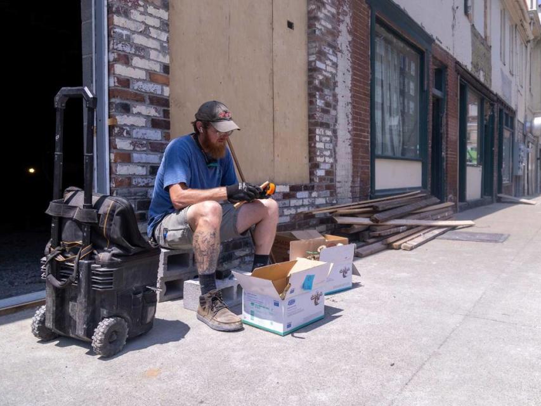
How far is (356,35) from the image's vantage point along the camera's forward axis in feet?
21.4

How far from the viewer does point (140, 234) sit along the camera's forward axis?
8.49 ft

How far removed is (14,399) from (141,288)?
822 mm

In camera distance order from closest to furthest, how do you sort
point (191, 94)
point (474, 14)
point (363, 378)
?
1. point (363, 378)
2. point (191, 94)
3. point (474, 14)

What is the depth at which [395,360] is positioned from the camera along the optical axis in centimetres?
249

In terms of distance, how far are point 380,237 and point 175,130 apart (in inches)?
136

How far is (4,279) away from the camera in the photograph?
4300 mm

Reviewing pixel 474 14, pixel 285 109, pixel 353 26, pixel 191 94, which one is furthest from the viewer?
pixel 474 14

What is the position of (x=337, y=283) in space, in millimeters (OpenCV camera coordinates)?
(559, 678, 3855)

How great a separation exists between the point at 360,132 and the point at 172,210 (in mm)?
4035

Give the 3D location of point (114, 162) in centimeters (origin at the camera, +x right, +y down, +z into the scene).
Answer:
(-113, -29, 335)

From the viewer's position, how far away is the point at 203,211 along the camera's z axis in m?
2.99

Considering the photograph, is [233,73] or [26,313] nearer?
[26,313]

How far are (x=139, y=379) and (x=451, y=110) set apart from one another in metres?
10.0

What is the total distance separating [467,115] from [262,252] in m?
10.8

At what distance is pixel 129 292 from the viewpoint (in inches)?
102

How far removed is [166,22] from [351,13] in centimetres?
347

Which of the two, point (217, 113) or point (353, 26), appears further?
point (353, 26)

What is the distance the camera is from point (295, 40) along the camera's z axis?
5433 millimetres

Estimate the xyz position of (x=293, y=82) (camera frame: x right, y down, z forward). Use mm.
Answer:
(269, -1412, 5410)

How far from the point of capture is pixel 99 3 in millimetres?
3328

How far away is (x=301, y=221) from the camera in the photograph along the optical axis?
540 cm

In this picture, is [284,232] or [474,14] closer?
[284,232]
